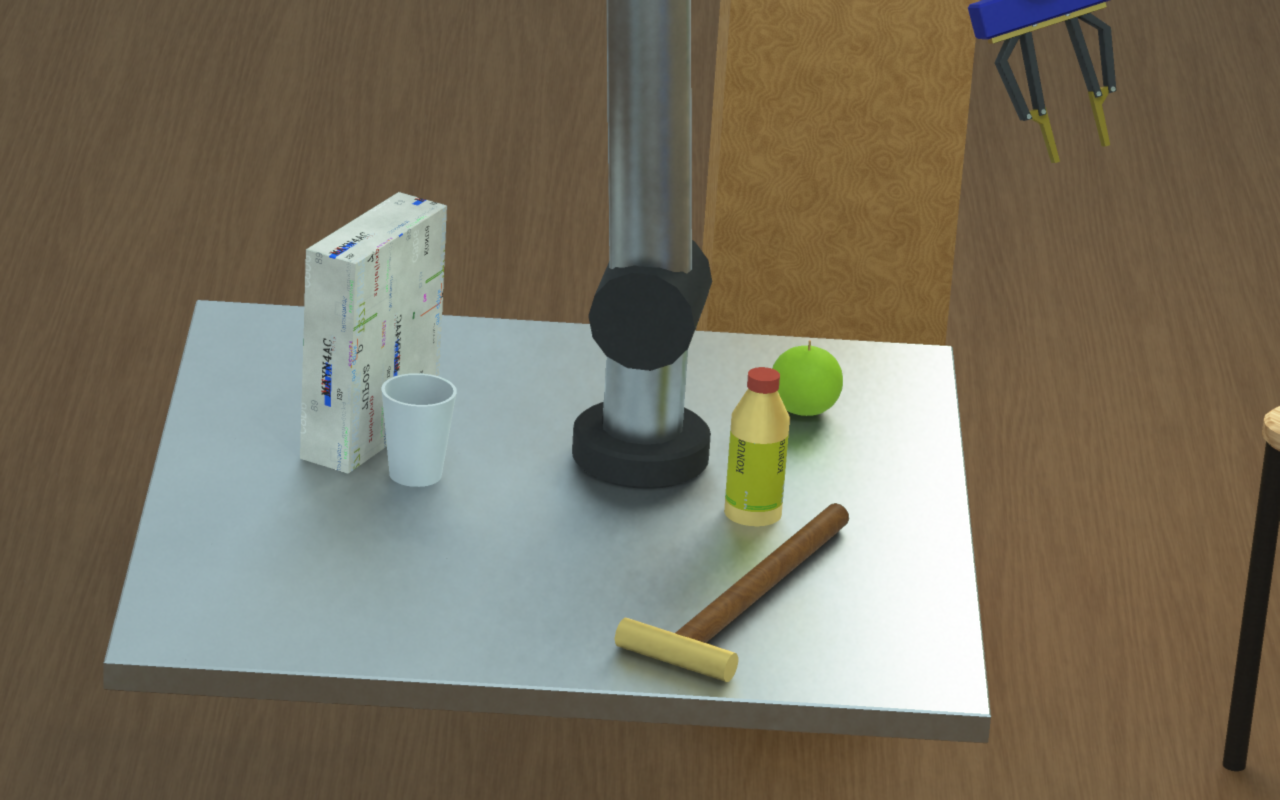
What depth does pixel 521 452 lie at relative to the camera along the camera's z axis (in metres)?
4.294

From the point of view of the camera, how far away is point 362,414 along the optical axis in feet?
13.863

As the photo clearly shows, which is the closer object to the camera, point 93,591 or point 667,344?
point 667,344

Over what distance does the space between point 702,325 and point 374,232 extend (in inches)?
50.89

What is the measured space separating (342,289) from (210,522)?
0.248 meters

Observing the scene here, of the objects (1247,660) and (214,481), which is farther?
(1247,660)

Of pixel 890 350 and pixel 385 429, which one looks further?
pixel 890 350

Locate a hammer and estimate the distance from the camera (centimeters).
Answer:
(729, 605), 399.6 centimeters

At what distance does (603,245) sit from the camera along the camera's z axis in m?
6.588

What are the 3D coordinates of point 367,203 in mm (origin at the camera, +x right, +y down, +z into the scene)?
(-407, -294, 6674)

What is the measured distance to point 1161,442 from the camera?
6.107m

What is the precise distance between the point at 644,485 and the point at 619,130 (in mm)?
350

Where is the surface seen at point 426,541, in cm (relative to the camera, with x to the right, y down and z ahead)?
(-19.7, 13.0, 412.0)

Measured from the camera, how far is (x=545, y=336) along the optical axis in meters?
4.531

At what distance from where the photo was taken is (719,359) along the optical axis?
177.45 inches

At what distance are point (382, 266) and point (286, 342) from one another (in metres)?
0.327

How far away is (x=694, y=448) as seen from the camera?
4.249 m

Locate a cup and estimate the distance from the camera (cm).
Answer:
(417, 426), 418.0 cm

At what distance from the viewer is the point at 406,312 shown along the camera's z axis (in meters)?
4.251
